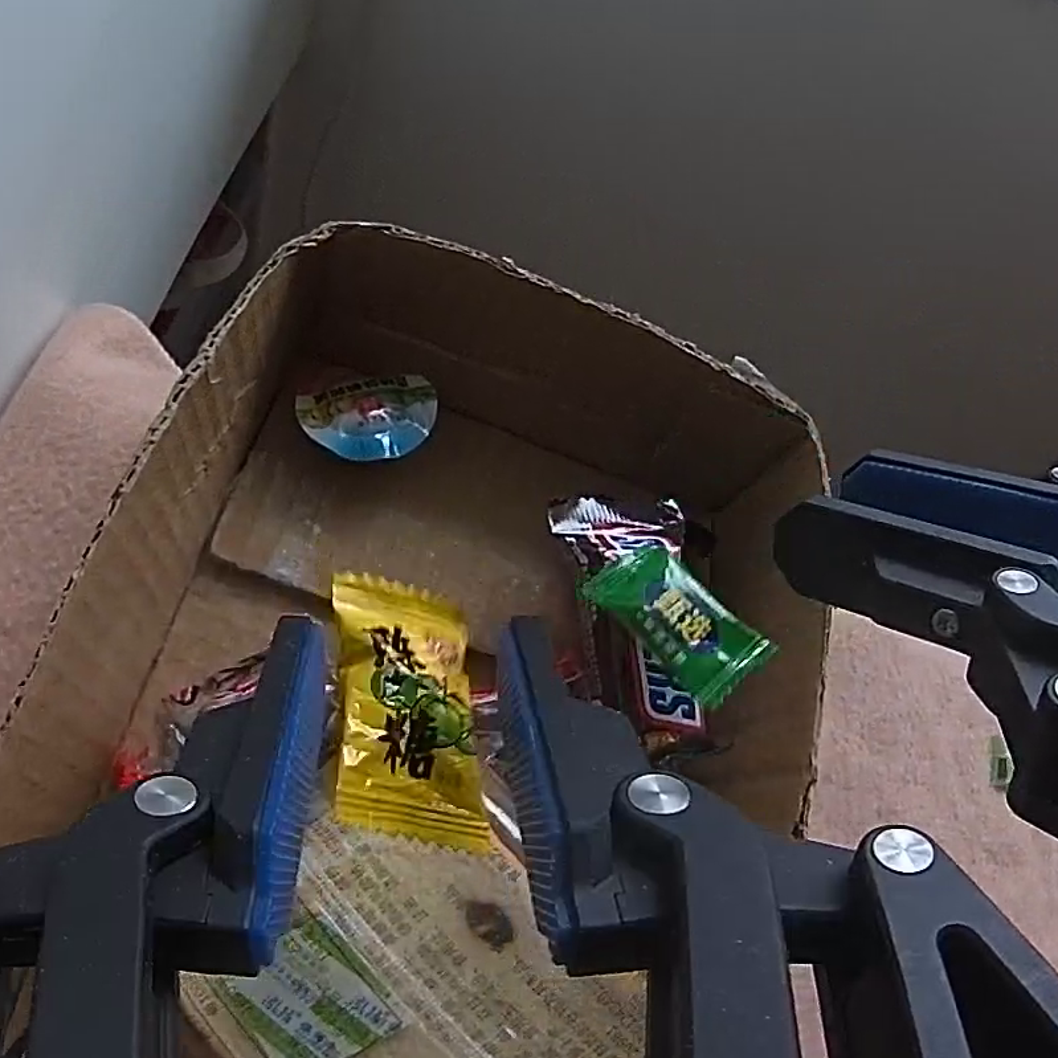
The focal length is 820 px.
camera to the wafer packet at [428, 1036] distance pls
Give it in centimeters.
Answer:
12.3 cm
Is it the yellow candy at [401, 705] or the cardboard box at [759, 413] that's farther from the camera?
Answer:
The cardboard box
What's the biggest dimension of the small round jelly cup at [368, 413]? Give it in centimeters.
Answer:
4.0 cm
